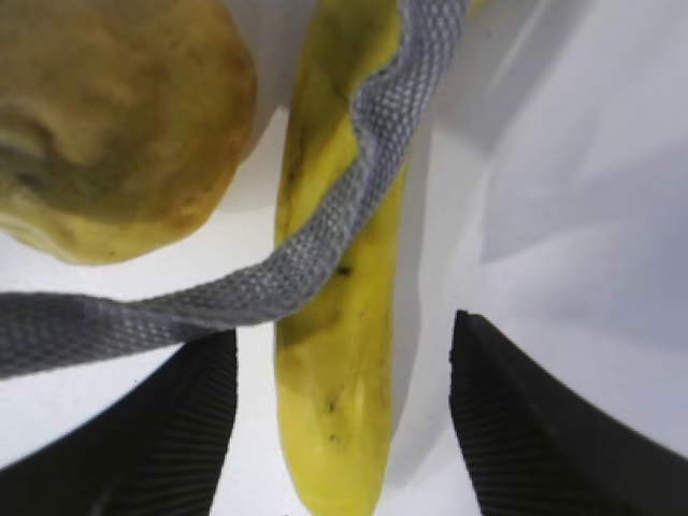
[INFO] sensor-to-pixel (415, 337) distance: 16.6 centimeters.
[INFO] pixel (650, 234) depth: 15.0 centimeters.
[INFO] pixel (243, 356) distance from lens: 17.6 centimeters.
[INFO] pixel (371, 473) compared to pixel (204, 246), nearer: Pixel (371, 473).
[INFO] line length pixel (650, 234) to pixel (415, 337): 7.3 centimeters.
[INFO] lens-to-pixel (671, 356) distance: 15.5 centimeters.
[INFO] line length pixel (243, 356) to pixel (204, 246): 3.9 centimeters.
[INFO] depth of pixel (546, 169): 15.1 centimeters.
